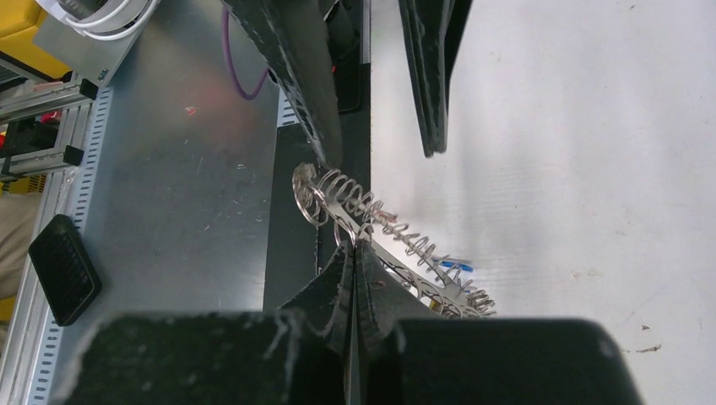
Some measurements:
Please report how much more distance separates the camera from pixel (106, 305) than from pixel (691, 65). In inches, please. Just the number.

6.7

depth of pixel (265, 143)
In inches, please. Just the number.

18.6

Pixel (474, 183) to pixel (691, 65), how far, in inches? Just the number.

8.5

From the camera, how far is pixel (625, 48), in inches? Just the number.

13.8

